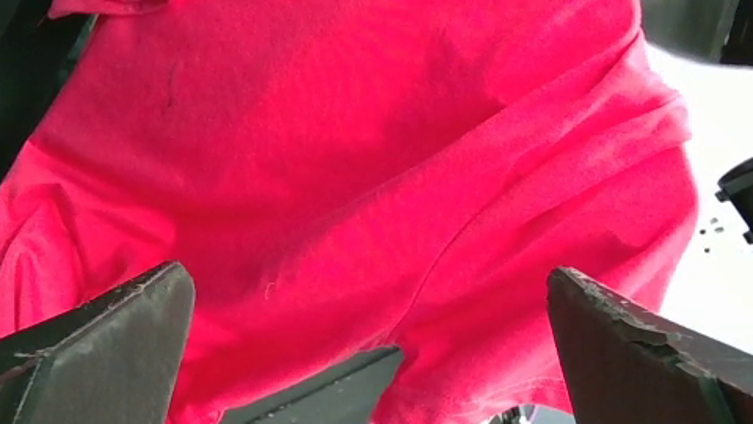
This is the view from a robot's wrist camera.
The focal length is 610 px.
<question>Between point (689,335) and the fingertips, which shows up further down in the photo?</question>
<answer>Point (689,335)</answer>
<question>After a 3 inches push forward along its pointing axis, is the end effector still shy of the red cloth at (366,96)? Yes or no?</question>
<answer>Yes</answer>
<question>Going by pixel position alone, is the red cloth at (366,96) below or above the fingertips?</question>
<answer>Above</answer>
